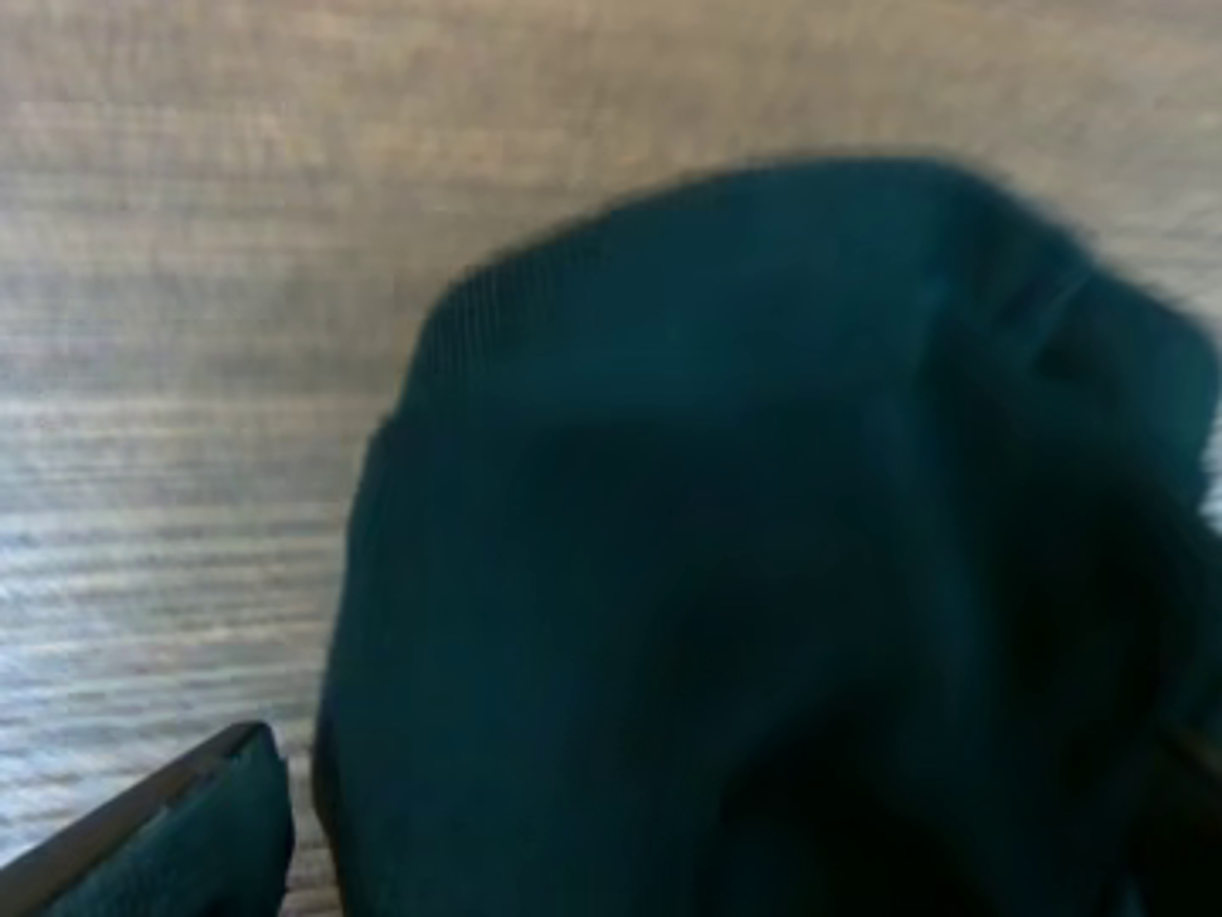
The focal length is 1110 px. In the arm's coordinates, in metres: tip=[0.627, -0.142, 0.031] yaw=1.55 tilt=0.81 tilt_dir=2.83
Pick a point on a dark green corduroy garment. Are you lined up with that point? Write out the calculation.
Dark green corduroy garment: pixel (799, 602)
Going straight down, the gripper lands at: (623, 766)
Offset right in the picture ≈ 0.022 m
Offset up in the picture ≈ 0.019 m
Picture right, in the arm's axes = (cos(yaw), sin(yaw)) = (cos(1.55), sin(1.55)) = (0.021, 1.000)
Picture up, in the arm's axes = (-sin(yaw), cos(yaw)) = (-1.000, 0.021)
Move = offset right × picture right + offset up × picture up = 0.022 × (0.021, 1.000) + 0.019 × (-1.000, 0.021) = (-0.019, 0.022) m
Target = tip + move = (0.627, -0.142) + (-0.019, 0.022) = (0.608, -0.120) m
Length of the move = √((-0.019)² + 0.022²) = 0.029 m
Lined up (within 0.02 m)? 0.029 ≥ 0.02, so no
